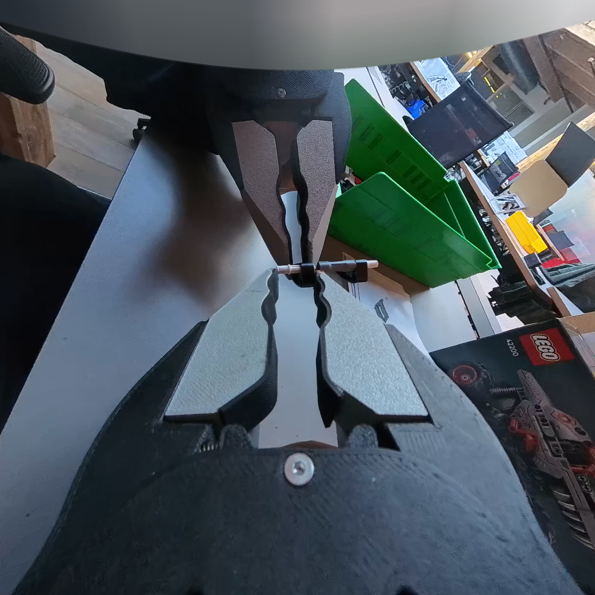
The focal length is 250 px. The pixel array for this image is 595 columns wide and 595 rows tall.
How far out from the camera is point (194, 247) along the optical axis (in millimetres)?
205

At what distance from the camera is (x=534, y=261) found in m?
1.503

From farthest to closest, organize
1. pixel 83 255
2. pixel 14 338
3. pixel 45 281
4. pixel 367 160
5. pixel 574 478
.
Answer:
pixel 367 160, pixel 83 255, pixel 45 281, pixel 14 338, pixel 574 478

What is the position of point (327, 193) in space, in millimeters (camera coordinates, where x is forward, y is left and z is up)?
(163, -20, 68)

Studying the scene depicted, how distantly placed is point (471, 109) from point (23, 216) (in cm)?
181.3

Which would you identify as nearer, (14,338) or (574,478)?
(574,478)

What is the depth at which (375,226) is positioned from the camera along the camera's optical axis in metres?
0.308

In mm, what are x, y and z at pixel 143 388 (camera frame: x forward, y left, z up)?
(70, 43, -25)

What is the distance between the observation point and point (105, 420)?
13.0 centimetres

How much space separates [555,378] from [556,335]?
4.0 centimetres

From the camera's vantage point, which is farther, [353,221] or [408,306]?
[408,306]

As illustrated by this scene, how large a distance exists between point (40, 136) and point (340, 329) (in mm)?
1207

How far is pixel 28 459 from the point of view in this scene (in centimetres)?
11.0

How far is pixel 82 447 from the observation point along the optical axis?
12.1 cm

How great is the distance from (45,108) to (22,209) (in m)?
0.822

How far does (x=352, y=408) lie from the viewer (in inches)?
2.63

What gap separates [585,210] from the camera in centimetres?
454.7

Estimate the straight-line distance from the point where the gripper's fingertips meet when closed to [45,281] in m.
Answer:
0.306

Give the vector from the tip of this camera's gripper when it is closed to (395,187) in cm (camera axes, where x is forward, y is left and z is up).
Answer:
(10.0, -9.9, 9.8)

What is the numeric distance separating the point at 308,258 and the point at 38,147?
3.758 ft

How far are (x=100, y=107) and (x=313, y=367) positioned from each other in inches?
62.34

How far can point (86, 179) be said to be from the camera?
3.137ft

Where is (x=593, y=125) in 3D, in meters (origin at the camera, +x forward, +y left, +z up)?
(4.684, -5.550, 3.236)

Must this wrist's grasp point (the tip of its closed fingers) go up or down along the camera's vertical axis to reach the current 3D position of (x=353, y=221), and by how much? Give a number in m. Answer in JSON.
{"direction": "up", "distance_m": 0.078}

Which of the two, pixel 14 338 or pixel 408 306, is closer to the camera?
pixel 14 338

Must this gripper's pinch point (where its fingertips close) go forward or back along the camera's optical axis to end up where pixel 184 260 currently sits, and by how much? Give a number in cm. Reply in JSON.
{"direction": "forward", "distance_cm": 4.1}

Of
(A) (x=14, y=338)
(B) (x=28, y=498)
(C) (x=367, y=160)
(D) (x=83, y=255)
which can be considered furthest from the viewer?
(C) (x=367, y=160)
